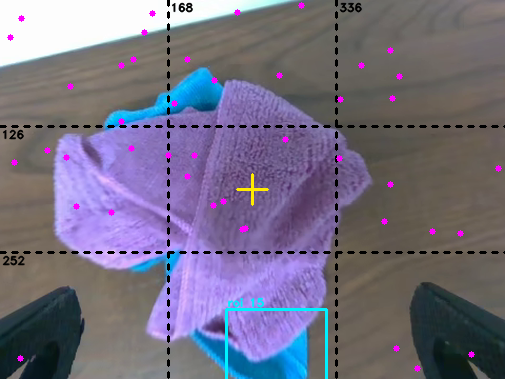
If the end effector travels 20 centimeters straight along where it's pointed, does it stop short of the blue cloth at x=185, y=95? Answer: no
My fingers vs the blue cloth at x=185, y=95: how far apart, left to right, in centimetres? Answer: 3.4 centimeters to the left
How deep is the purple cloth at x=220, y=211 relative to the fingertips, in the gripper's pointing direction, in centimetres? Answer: approx. 8.2 centimeters
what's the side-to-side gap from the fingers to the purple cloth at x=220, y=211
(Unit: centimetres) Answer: 1.0 centimeters to the left
